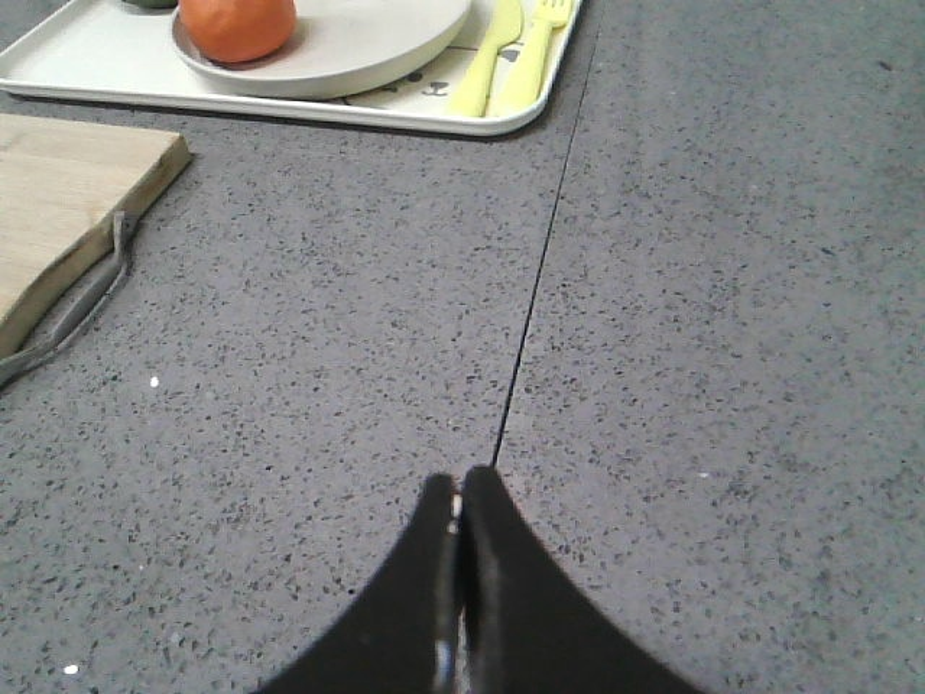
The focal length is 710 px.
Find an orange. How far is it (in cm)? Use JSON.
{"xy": [233, 29], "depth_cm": 44.1}
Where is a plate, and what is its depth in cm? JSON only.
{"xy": [349, 46], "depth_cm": 48.6}
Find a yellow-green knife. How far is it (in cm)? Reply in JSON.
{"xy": [470, 94], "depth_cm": 42.3}
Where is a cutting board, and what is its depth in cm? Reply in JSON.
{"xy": [68, 172], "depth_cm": 38.6}
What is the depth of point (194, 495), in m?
0.267
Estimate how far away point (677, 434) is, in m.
0.266
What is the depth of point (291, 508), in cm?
26.0
